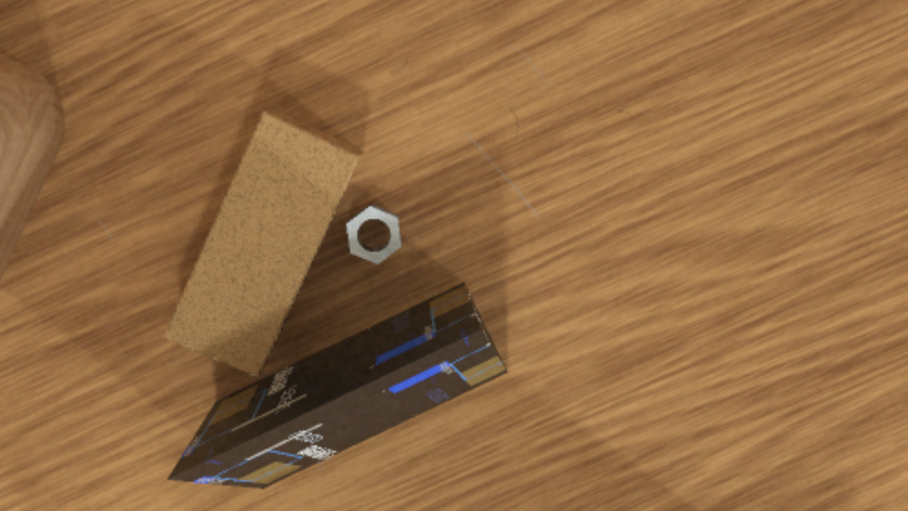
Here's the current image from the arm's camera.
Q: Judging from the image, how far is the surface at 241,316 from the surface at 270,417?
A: About 4.3cm
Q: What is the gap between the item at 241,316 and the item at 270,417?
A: About 0.7cm
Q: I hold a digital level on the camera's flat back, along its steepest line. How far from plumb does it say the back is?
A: About 80 degrees
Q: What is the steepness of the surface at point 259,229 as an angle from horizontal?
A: About 0 degrees
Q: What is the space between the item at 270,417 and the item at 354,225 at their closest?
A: About 2.2cm
